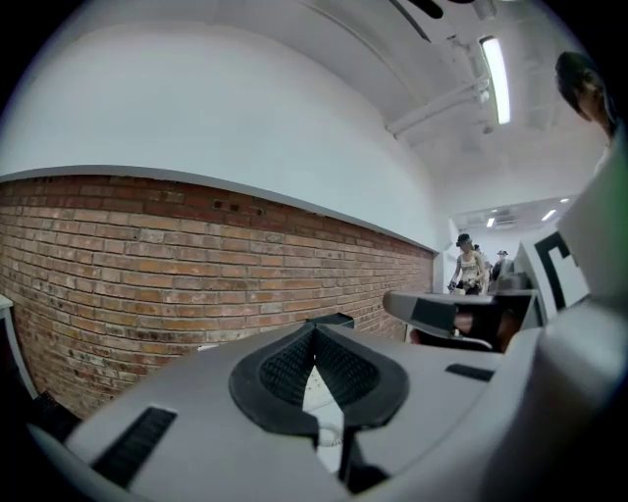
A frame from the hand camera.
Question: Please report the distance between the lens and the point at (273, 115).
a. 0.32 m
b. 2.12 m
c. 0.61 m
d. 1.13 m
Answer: c

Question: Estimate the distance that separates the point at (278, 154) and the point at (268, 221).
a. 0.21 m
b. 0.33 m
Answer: b

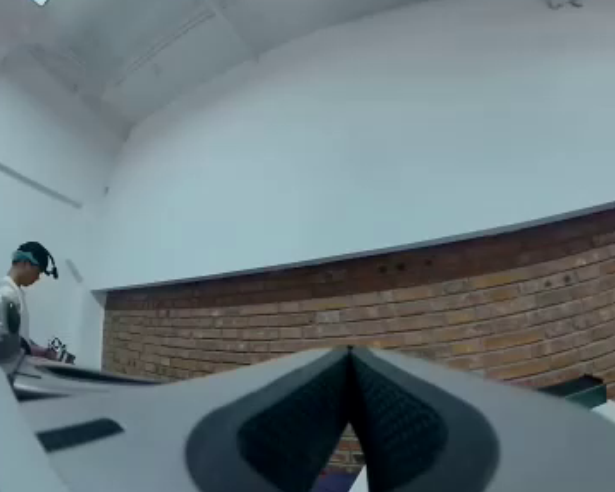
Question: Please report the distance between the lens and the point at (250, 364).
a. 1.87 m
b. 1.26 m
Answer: b

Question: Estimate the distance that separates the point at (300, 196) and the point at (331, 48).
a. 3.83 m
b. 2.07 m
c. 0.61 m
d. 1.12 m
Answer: d

